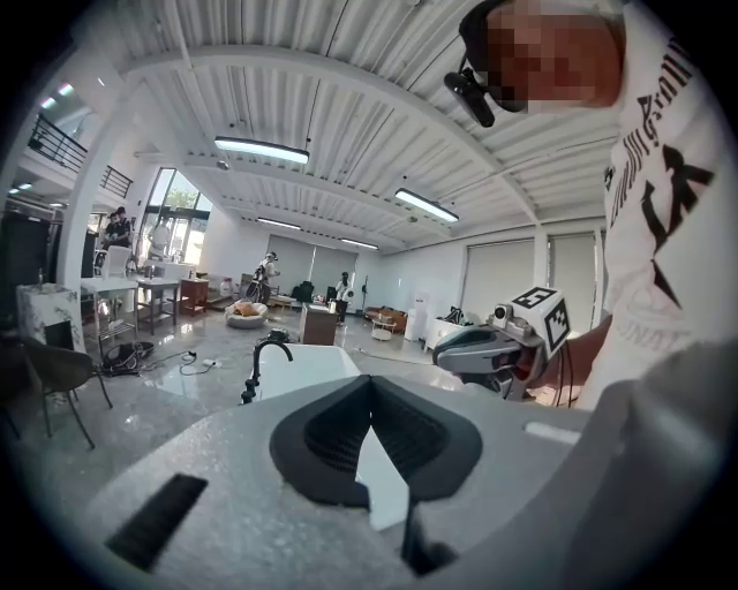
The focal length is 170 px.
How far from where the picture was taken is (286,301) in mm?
5408

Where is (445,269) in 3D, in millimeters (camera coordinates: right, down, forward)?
(1963, -593, 4264)

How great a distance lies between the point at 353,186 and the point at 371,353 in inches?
122.81

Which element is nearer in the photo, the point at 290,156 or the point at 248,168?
the point at 290,156

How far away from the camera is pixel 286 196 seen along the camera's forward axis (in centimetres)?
342.2

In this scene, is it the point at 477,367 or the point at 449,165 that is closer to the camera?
the point at 477,367

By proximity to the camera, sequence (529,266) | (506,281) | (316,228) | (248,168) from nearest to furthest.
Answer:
(248,168) < (529,266) < (506,281) < (316,228)

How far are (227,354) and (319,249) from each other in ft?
14.527

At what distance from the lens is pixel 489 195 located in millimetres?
2221

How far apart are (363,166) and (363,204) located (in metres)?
0.795

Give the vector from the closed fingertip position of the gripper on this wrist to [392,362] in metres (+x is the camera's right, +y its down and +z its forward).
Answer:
(0.401, 1.211, 2.853)

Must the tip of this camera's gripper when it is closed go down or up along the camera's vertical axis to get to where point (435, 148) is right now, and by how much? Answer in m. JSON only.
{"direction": "up", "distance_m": 1.762}

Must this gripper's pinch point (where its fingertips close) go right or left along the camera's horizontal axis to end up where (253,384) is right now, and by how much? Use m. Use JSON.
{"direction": "left", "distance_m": 0.589}

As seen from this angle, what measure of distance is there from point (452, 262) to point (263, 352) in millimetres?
4277

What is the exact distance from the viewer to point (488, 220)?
9.898 ft

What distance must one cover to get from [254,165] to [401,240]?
4.448 meters

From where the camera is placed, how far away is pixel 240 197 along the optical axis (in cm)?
346.5

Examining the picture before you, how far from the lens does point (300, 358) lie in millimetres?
1489

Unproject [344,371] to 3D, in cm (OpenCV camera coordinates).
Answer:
(-22.4, 70.2, 143.7)

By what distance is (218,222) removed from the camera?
4.416m

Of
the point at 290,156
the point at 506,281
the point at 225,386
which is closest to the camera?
the point at 225,386

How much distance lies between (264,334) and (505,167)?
183.38 inches

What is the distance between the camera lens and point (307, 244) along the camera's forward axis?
219.63 inches

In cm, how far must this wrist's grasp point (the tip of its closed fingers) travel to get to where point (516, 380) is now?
21.0

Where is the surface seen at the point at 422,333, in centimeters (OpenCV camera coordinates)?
(148.6, 117.7, 470.0)

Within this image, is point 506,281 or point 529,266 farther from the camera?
point 506,281

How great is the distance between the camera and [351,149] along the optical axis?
1887 millimetres
